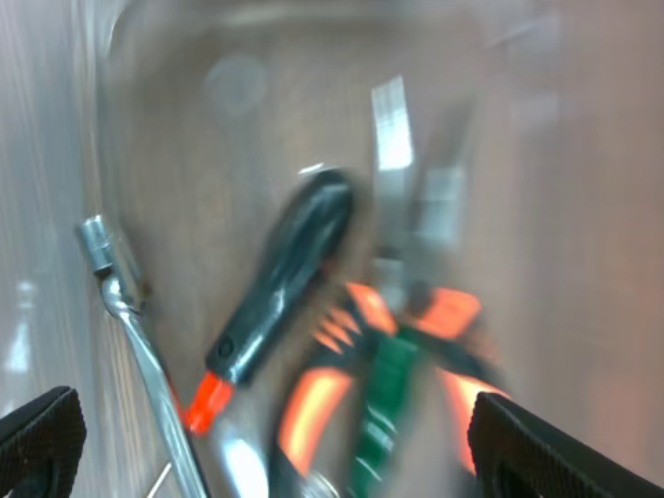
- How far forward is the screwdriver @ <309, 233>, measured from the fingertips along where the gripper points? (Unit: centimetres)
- It's 8.1 centimetres.
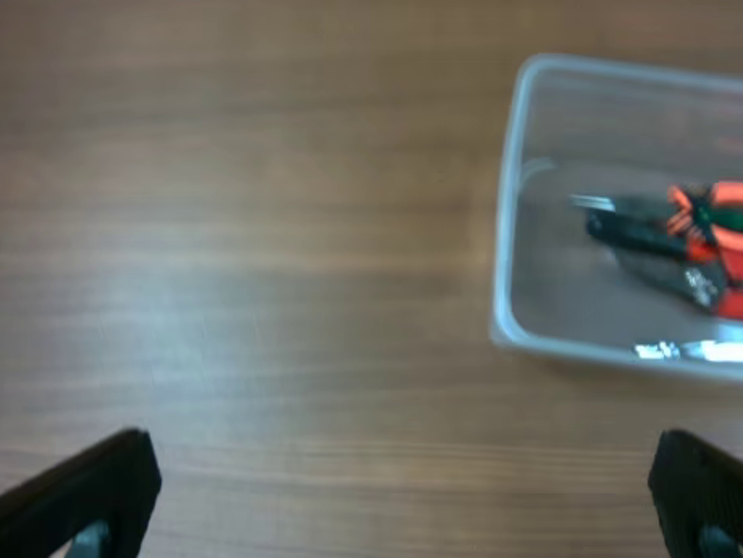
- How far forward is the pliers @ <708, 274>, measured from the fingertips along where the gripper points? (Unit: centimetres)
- It's 27.3 centimetres.
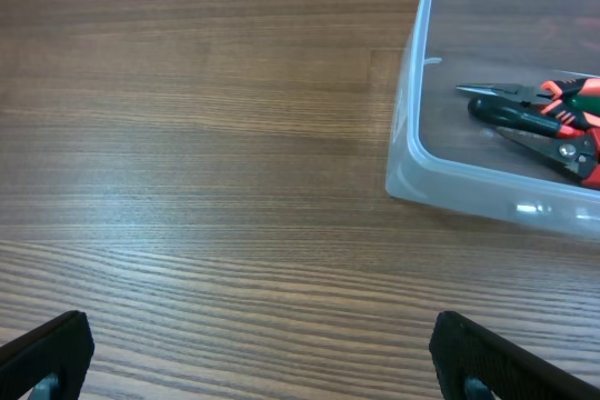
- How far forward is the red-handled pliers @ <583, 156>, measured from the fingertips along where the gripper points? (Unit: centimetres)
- It's 21.8 centimetres.
